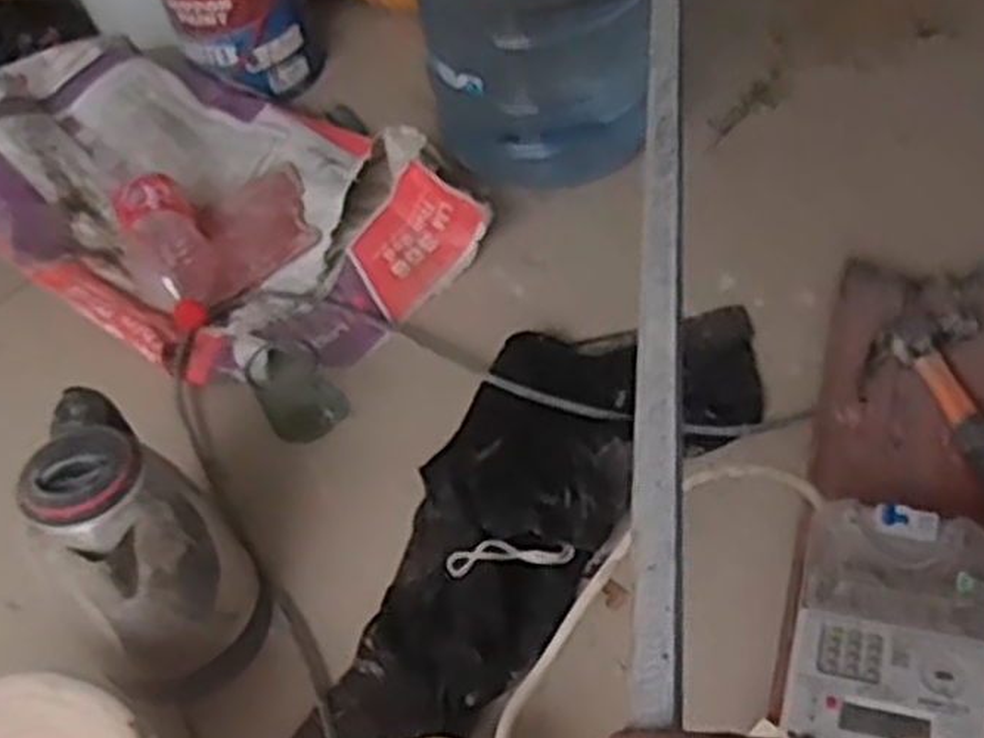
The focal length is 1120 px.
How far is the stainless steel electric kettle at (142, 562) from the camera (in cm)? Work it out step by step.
Edges: (59, 397), (240, 670)
True size ≈ 26.6 cm
Apparent size = sqrt((240 - 59)^2 + (670 - 397)^2) = 328 px
Distance = focal length * true size / apparent size = 1120 * 26.6 / 328 = 90.8 cm
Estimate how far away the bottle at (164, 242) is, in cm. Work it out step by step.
Edges: (129, 179), (201, 326)
True size ≈ 17.7 cm
Apparent size = sqrt((201 - 129)^2 + (326 - 179)^2) = 164 px
Distance = focal length * true size / apparent size = 1120 * 17.7 / 164 = 120.9 cm
